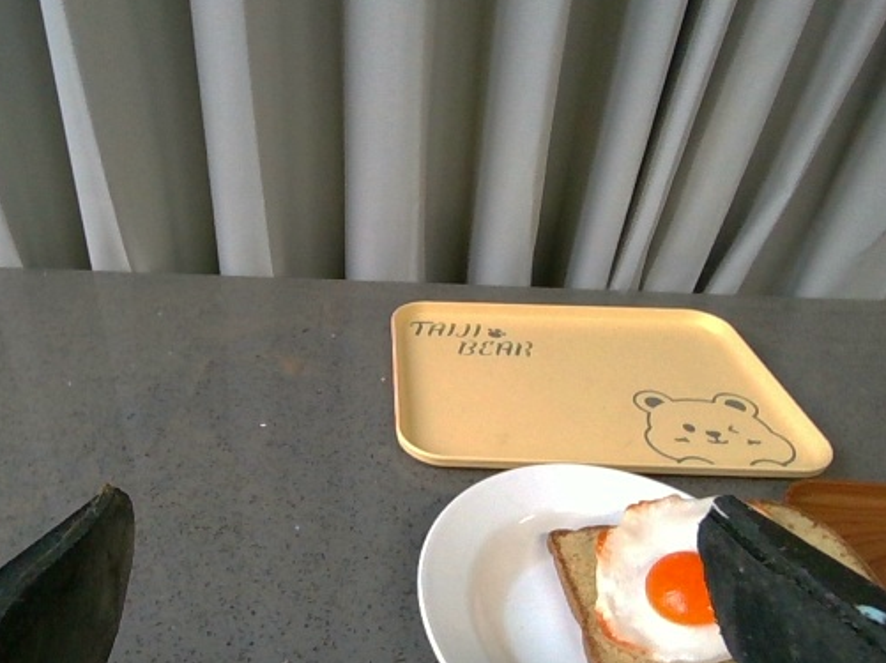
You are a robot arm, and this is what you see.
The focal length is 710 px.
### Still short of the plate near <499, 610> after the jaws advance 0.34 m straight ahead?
nope

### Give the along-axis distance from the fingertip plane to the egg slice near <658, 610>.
14.6 cm

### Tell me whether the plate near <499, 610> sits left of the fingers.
nope

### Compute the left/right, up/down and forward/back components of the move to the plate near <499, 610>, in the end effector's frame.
right 7.3 cm, down 23.5 cm, forward 18.5 cm

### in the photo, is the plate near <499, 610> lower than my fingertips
yep

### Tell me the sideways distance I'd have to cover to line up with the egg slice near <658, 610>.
right 13.5 cm

